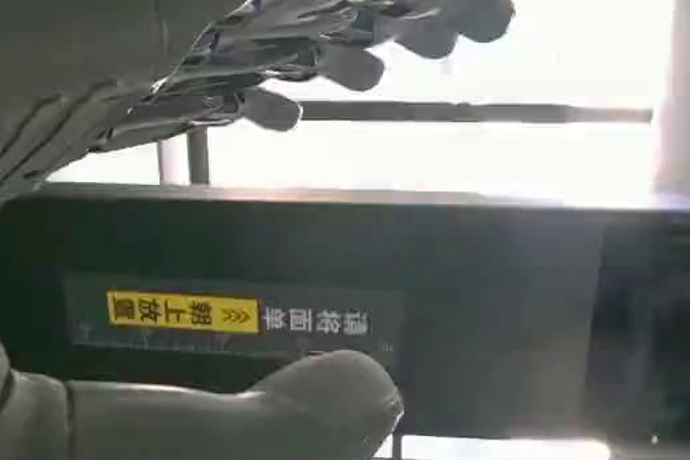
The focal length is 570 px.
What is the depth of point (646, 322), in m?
0.29
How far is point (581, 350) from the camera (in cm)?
30.1
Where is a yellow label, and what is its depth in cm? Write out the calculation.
Pixel: (138, 309)
Endpoints: (108, 306), (257, 316)
Apparent span = sqrt((257 - 108)^2 + (316 - 306)^2) = 149 px
Real span: about 8.8 cm
Distance = focal length * real span / apparent span = 570 * 8.8 / 149 = 33.7 cm
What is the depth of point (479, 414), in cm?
31.7
